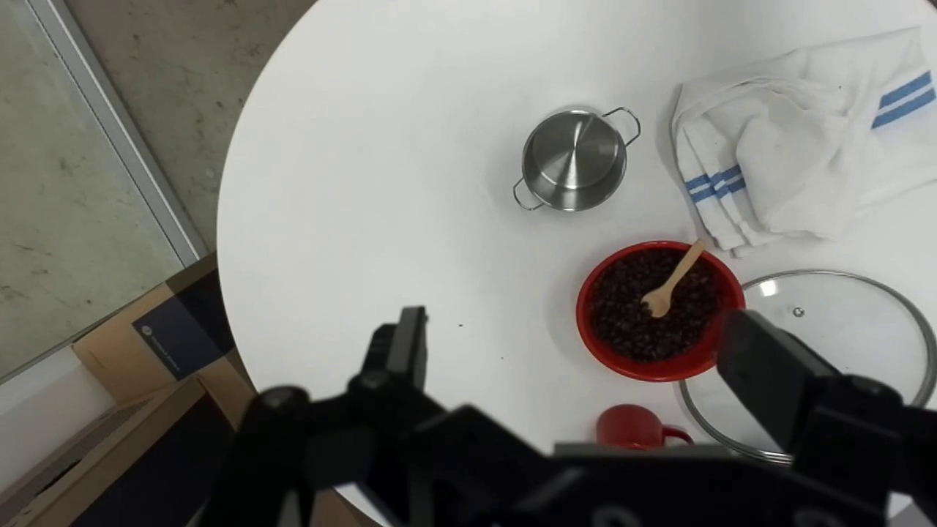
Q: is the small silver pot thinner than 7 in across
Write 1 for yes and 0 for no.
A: 1
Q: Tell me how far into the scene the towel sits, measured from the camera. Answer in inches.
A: 18.1
